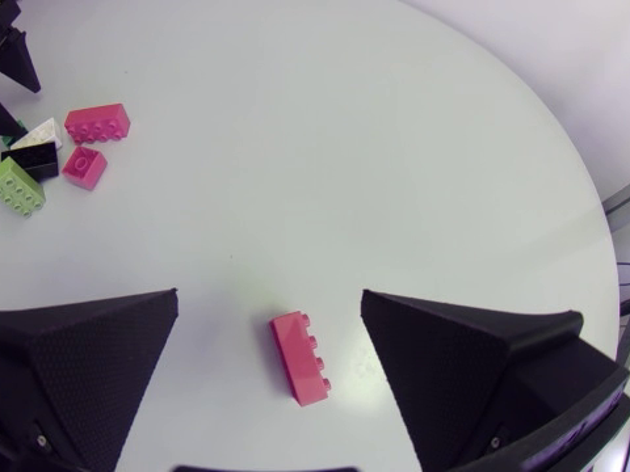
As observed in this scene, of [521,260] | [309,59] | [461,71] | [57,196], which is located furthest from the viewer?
[461,71]

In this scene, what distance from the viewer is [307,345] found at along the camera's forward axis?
0.185 metres

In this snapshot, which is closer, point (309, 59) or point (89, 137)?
point (89, 137)

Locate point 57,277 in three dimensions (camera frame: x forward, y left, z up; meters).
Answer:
(0.182, 0.215, -0.039)

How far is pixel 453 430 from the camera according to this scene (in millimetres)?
58

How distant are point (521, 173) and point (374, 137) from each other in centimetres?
23.3

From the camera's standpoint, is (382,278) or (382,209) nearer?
(382,278)

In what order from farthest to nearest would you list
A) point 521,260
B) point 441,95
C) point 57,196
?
point 441,95, point 521,260, point 57,196

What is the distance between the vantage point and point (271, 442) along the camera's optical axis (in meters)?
0.183

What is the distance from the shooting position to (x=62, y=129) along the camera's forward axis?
224mm

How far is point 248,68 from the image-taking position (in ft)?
0.962

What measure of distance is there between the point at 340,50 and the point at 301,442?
42.7 centimetres

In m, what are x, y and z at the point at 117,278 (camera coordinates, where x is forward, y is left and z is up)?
(0.196, 0.153, -0.036)

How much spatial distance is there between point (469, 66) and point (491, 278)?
0.366 meters

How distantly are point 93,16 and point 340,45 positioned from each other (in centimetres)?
42.4

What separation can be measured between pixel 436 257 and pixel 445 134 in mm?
158

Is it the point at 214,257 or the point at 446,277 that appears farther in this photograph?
the point at 446,277

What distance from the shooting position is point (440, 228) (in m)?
0.273

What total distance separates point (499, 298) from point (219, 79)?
0.377m

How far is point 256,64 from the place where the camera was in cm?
29.8

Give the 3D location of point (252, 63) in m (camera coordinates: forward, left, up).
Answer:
(0.298, 0.067, 0.199)

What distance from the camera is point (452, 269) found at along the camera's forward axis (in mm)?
262

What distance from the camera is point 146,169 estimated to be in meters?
0.231
